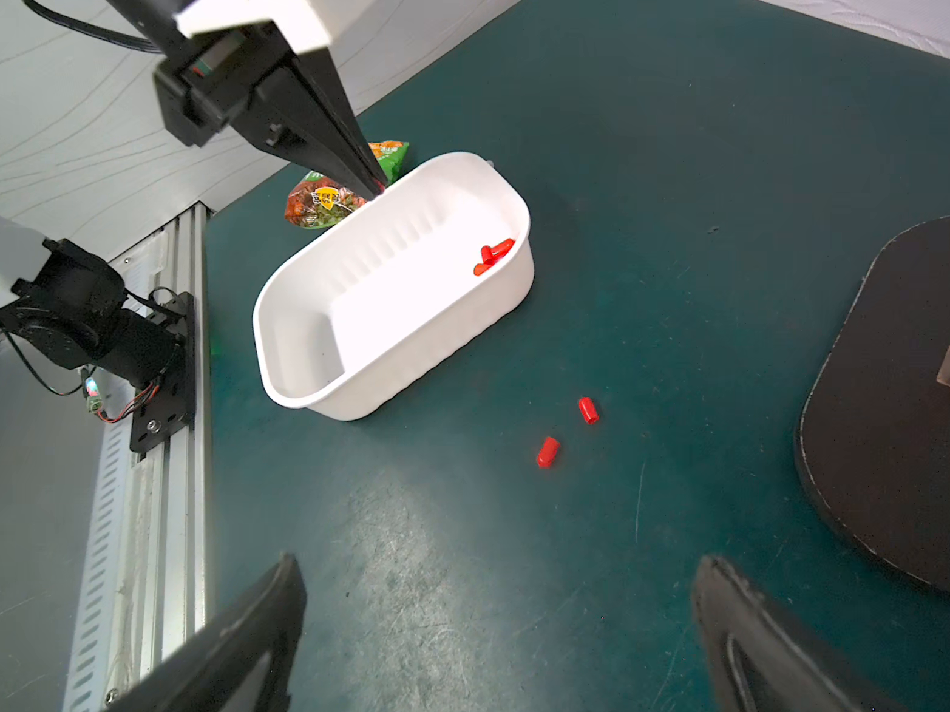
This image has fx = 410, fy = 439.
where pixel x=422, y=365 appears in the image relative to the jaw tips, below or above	above
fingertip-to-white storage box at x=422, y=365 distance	10.5 inches
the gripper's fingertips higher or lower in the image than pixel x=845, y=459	lower
